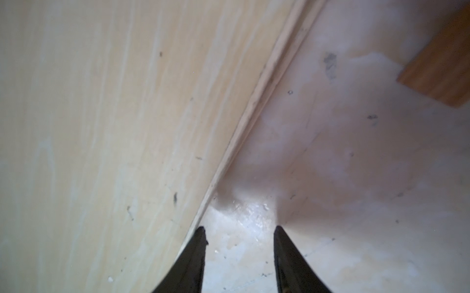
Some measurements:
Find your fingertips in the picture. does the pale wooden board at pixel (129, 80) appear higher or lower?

higher

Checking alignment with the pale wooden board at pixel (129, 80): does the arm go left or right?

left

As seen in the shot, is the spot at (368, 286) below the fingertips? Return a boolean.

true

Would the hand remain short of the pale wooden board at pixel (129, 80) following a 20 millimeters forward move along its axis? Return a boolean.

true

